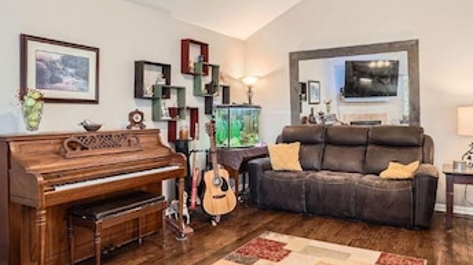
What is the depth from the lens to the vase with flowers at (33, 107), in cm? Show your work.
Edges: (29, 88), (36, 131)
True span across the view ~ 31.5 cm
Span in pixels = sqrt((36 - 29)**2 + (131 - 88)**2) = 44 px
Focal length ~ 350 px
Depth = focal length * true span / span in pixels = 350 * 31.5 / 44 = 250.6 cm
